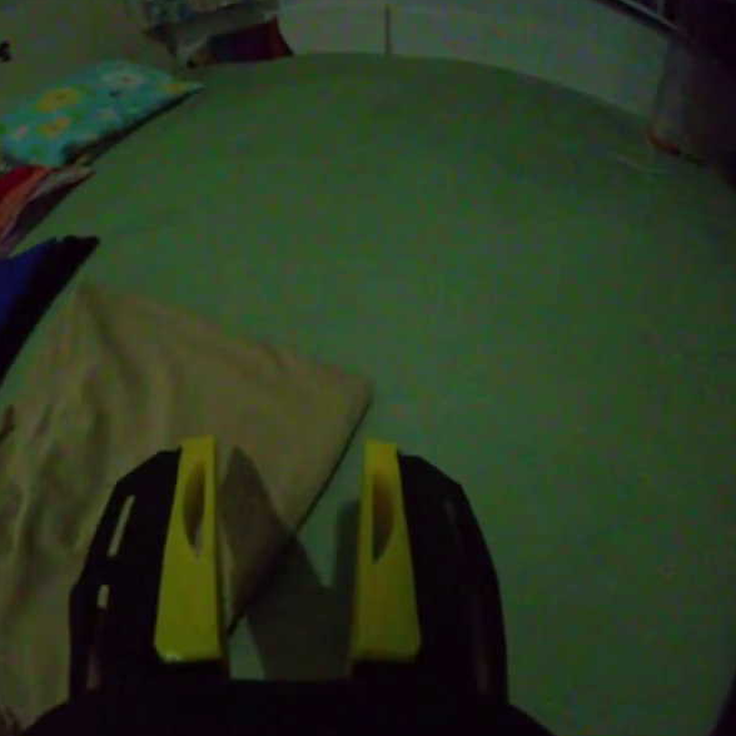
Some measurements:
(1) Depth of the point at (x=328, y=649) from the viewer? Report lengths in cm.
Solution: It's about 14.1 cm away.
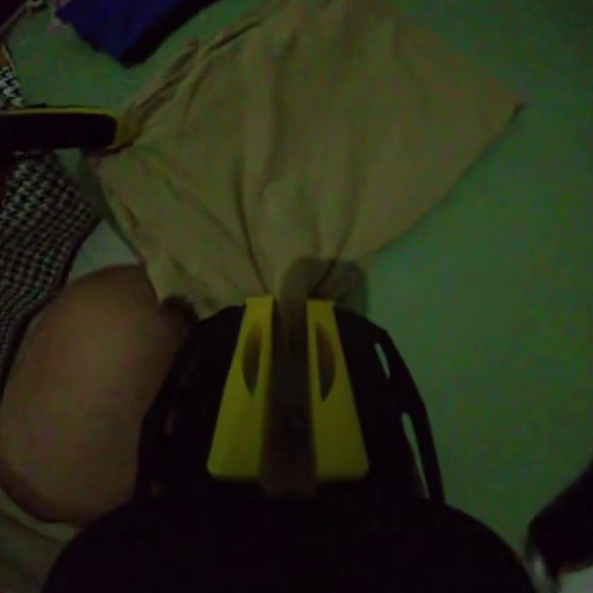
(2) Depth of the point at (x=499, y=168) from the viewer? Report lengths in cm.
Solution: It's about 18.6 cm away.
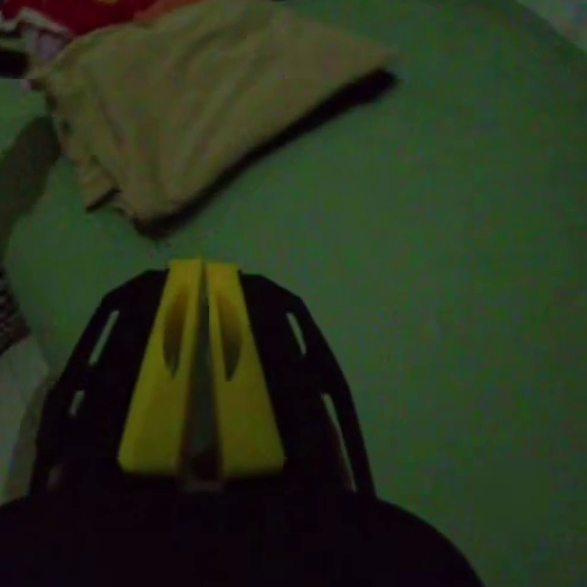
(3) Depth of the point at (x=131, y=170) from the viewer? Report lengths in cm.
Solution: It's about 22.6 cm away.
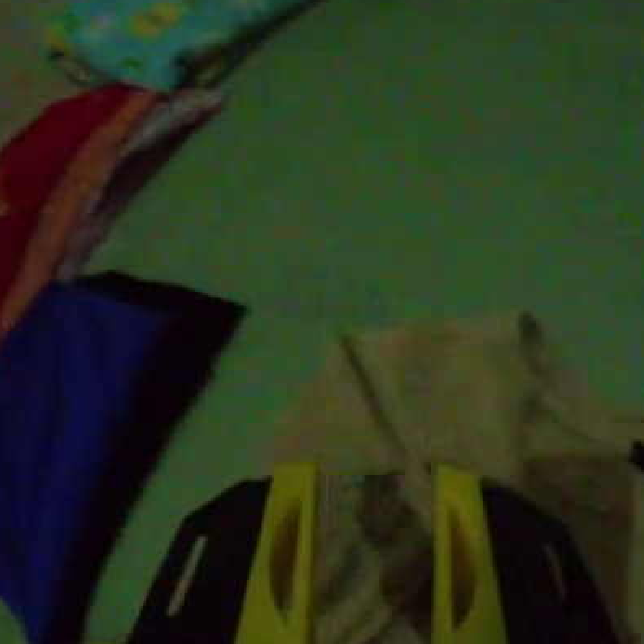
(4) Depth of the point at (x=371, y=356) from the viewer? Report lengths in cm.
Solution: It's about 27.8 cm away.
